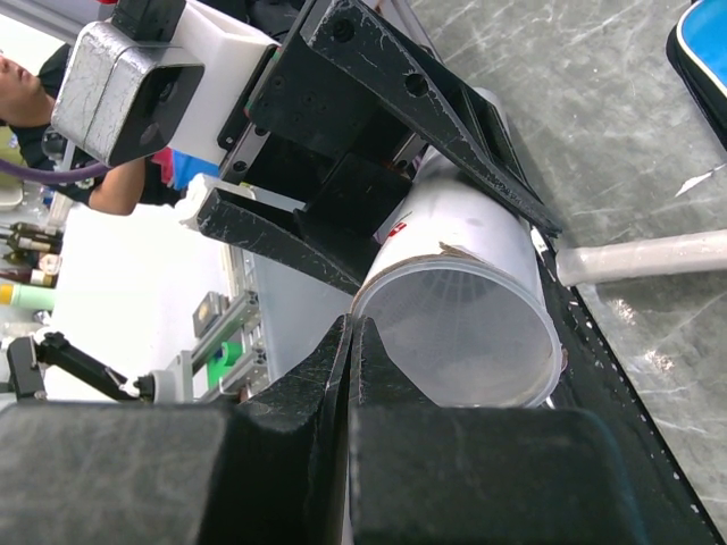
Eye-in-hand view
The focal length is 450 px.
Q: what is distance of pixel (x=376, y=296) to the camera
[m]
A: 0.142
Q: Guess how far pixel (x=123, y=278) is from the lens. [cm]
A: 226.4
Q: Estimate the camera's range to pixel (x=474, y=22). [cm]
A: 54.7
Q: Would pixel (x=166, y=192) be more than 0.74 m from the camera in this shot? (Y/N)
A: Y
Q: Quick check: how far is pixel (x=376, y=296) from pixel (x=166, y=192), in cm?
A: 156.1
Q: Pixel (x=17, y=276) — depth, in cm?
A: 226.0
